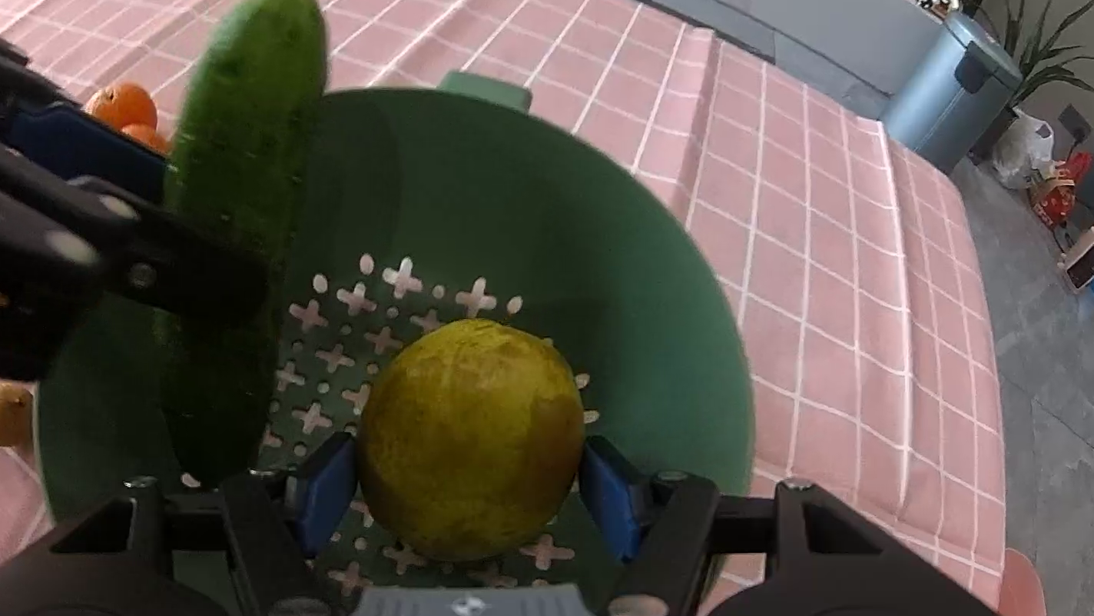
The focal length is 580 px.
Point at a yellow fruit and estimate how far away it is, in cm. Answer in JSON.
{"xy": [472, 431], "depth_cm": 11.3}
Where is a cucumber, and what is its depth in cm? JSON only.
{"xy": [250, 111], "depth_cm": 10.8}
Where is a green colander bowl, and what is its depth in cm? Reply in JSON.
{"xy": [447, 205], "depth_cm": 21.4}
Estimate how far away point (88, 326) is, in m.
0.138
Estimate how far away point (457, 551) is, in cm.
12.1
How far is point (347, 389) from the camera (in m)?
0.212
